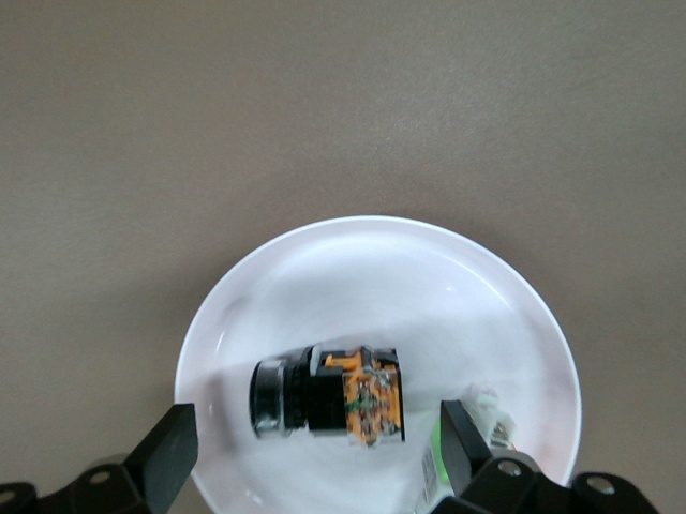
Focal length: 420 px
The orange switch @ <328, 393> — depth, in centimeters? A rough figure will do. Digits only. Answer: 18
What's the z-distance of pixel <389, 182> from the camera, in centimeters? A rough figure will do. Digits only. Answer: 19
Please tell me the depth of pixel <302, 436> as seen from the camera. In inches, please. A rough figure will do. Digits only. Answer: 8
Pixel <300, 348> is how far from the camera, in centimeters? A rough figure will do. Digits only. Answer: 20
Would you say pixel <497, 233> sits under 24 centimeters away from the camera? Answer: Yes
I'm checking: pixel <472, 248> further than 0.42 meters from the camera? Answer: No
